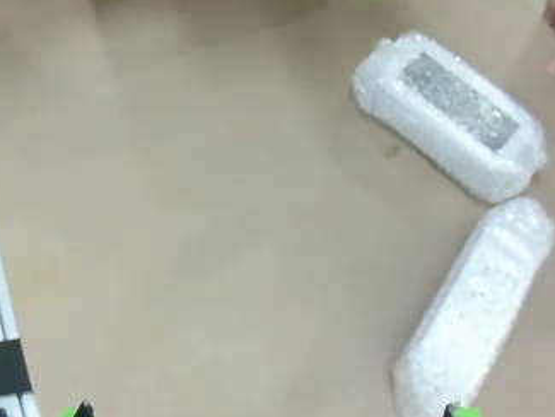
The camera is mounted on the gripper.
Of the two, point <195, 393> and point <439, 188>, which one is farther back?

Point <439, 188>.

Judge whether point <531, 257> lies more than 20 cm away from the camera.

Yep.

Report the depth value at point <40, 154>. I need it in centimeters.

54.6 cm.

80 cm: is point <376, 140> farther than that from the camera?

Nope.

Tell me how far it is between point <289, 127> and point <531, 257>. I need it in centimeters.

24.4 cm.

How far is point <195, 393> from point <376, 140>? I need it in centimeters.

26.9 cm.

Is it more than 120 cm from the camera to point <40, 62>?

Nope.

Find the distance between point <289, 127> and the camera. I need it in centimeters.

55.7 cm.

